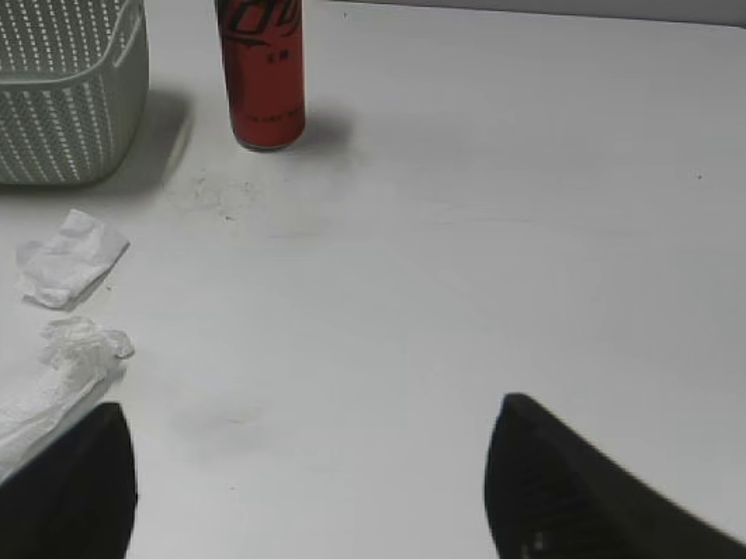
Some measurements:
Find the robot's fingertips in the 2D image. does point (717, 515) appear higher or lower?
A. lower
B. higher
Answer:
A
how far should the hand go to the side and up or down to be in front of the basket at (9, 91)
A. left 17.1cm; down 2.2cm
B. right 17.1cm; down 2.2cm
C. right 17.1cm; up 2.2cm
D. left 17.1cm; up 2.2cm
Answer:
D
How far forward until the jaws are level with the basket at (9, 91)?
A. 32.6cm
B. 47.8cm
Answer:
A
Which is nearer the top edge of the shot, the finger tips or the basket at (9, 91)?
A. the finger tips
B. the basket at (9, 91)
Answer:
B
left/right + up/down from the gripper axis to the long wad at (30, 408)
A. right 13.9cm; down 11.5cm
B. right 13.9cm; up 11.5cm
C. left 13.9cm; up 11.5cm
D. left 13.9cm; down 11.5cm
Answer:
D
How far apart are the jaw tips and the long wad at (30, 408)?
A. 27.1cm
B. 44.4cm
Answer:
A
